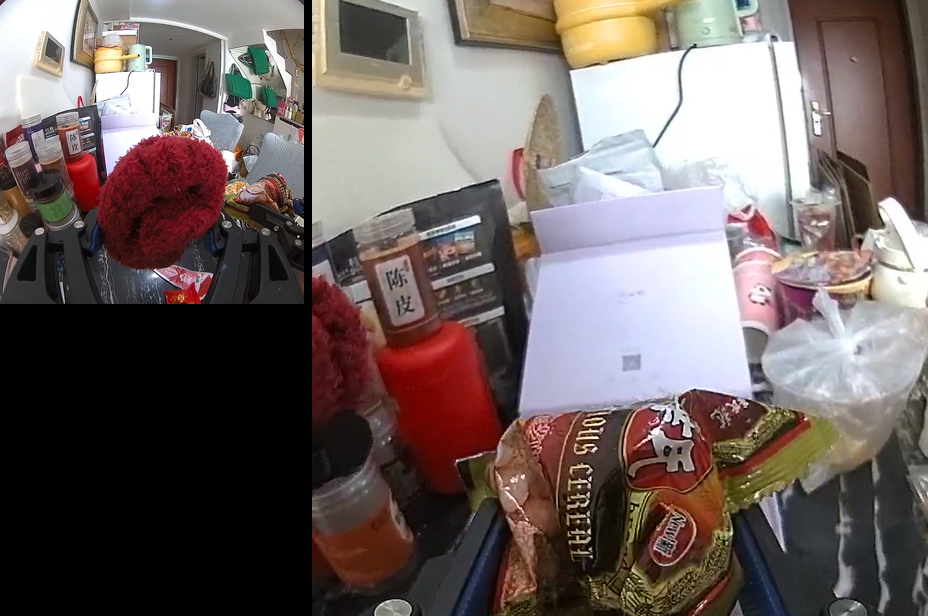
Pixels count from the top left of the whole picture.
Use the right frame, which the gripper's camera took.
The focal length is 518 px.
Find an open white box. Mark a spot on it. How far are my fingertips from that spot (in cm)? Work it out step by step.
Where the fingertips would meet: at (625, 515), depth ≈ 12.9 cm
Open white box: at (631, 313), depth ≈ 53.4 cm
Ahead = object depth - fingertip depth = 53.4 - 12.9 = 40.5 cm
Right of the fingertips ≈ 1.0 cm
Down from the fingertips ≈ -9.9 cm
Distance = sqrt(ahead^2 + right^2 + down^2) = sqrt(40.5^2 + 1.0^2 + (-9.9)^2) = 41.7 cm
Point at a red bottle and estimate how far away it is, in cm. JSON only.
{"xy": [438, 397], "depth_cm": 44.0}
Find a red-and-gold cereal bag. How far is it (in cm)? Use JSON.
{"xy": [616, 540], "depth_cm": 8.5}
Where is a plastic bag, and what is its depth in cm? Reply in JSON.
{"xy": [849, 363], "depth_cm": 40.1}
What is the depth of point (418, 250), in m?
0.430
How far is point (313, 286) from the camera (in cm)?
13.7
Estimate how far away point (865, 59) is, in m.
2.964
